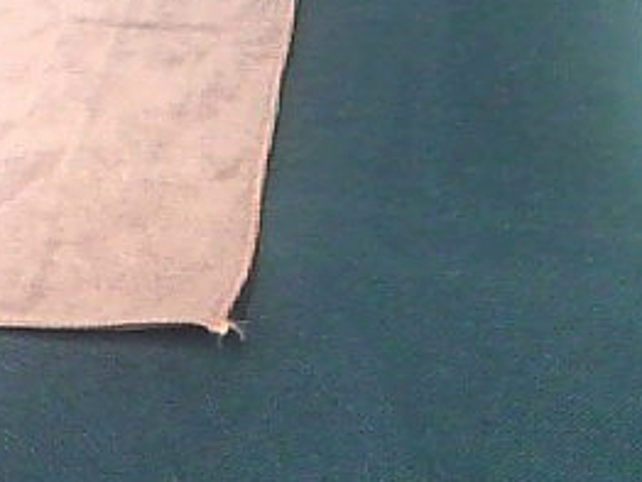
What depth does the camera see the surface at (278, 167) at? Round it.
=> It's 50 cm away.
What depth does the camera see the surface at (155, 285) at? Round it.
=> It's 45 cm away.
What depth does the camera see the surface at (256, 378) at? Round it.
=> It's 43 cm away.
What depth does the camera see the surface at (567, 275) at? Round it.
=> It's 46 cm away.
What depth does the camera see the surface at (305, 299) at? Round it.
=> It's 45 cm away.
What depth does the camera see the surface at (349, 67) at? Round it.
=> It's 54 cm away.
